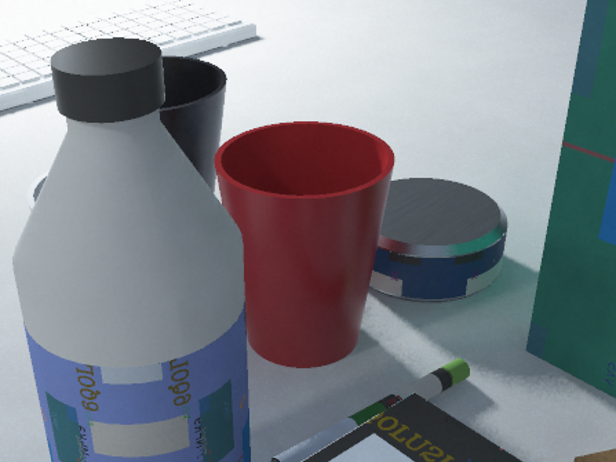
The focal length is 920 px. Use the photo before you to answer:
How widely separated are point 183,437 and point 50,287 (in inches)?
2.49

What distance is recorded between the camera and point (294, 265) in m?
0.41

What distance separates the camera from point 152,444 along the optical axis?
10.70 inches

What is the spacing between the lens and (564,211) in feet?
1.36

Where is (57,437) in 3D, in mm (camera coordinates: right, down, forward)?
(-79, 65, 283)

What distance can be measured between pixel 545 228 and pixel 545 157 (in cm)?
9.8

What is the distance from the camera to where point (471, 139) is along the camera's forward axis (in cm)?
67.4

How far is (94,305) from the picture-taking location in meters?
0.25

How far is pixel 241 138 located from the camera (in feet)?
1.44

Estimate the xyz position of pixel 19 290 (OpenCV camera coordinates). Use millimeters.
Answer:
(-84, 17, 262)

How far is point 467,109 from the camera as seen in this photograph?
722mm

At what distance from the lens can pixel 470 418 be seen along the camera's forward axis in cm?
41.4

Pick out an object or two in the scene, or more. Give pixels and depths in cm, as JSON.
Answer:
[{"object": "keyboard", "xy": [28, 55], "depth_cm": 79.0}, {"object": "cup", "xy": [305, 235], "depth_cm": 39.6}, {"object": "can", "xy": [437, 242], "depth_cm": 48.0}, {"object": "bottle", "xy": [138, 346], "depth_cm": 25.3}]
